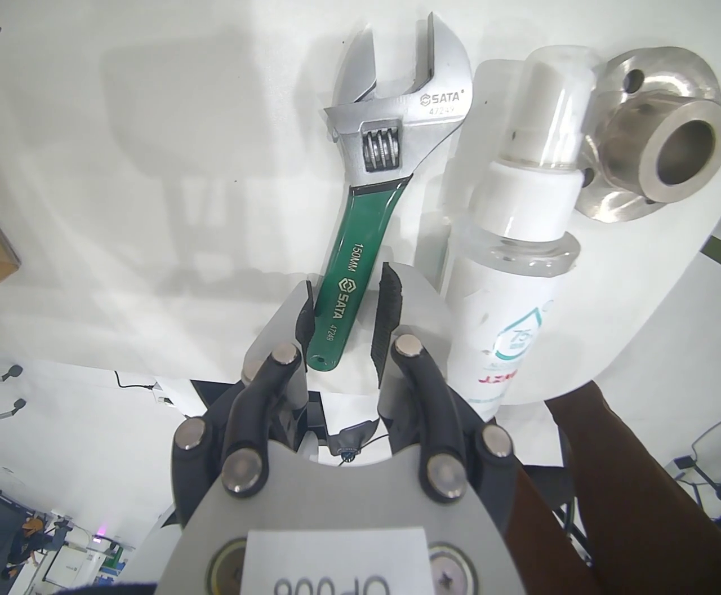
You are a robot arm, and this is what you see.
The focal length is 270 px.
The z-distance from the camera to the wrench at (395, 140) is 0.086 m.
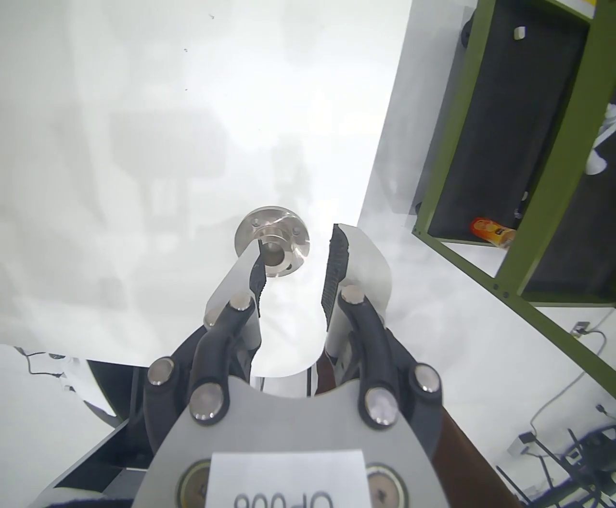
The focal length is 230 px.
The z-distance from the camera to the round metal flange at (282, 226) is 0.164 m.
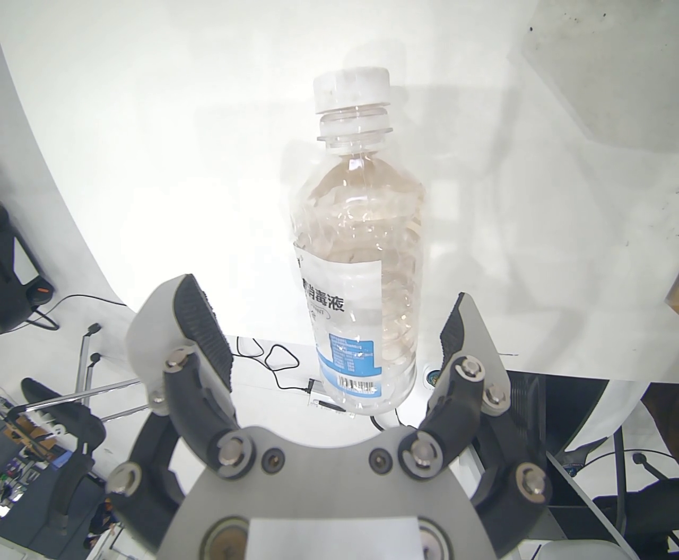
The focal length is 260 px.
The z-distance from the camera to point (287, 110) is 0.132 m.
